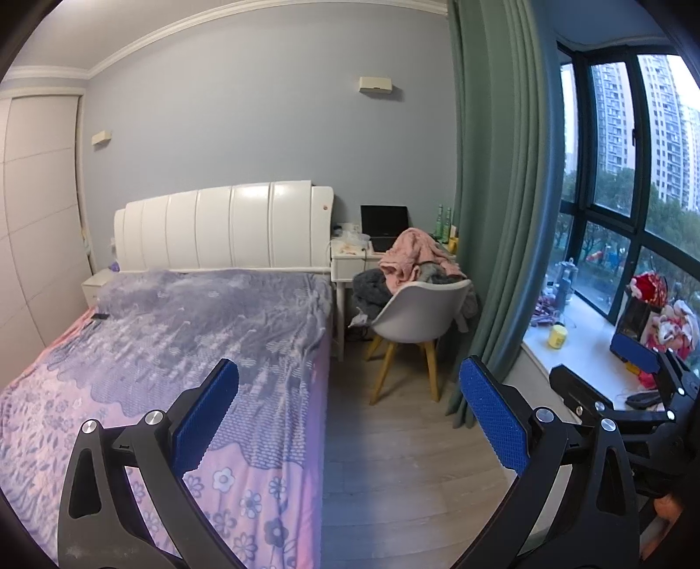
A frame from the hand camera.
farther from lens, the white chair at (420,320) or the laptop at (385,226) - the laptop
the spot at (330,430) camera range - 1.215 m
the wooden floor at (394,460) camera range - 1.056 m
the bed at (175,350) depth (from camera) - 1.030 m
